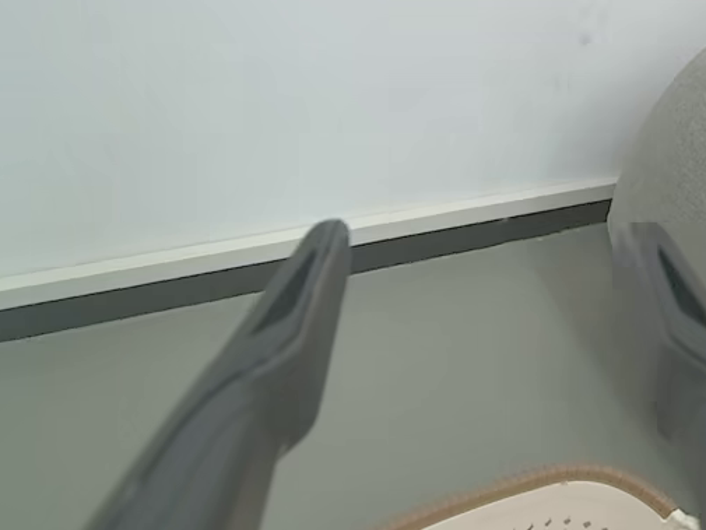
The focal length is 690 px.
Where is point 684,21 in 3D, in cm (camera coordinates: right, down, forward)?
(34.1, -25.2, 63.2)

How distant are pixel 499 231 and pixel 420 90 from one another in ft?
0.709

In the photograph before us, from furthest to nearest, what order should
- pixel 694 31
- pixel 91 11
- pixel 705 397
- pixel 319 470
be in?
pixel 694 31
pixel 319 470
pixel 91 11
pixel 705 397

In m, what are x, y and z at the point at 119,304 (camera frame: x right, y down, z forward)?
(-0.209, 0.035, 0.670)

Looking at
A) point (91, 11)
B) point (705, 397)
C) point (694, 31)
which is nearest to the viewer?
point (705, 397)

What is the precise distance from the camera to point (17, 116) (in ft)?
1.735

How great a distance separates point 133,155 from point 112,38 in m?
0.099

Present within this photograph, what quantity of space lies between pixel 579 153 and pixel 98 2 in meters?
0.484

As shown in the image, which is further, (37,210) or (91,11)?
(37,210)

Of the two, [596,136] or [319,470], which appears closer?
[319,470]

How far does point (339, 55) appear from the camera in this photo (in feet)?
1.841

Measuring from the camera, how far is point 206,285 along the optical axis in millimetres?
685

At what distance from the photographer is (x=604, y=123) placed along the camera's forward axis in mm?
694

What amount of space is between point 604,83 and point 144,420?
21.03 inches

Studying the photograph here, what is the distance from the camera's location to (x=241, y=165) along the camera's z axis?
1.991 ft

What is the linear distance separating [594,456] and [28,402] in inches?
18.98

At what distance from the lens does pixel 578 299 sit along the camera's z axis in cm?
71.1

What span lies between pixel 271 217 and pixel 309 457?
0.220 m

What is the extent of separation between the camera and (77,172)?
0.571 m

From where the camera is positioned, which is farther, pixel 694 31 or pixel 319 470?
pixel 694 31

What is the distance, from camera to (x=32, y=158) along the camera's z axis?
55.4 centimetres

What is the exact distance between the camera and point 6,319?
2.114 feet

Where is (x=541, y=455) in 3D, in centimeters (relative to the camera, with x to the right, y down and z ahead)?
(16.8, 16.9, 58.5)
